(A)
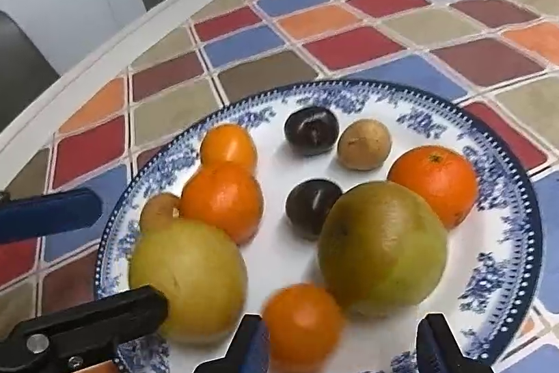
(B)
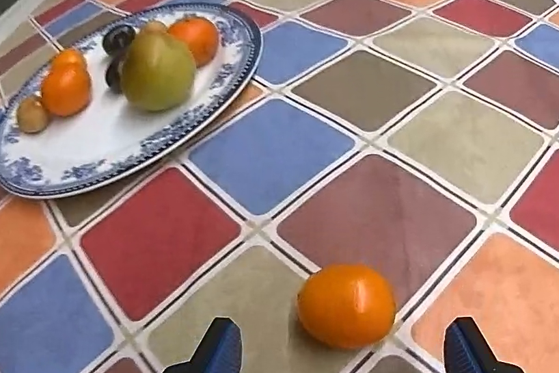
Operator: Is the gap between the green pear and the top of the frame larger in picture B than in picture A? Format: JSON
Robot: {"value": "no"}
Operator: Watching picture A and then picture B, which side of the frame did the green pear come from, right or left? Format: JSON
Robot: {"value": "right"}
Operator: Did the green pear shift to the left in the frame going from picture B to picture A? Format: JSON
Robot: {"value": "no"}
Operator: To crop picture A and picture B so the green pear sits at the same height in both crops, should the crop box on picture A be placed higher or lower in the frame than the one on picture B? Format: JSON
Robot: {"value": "lower"}
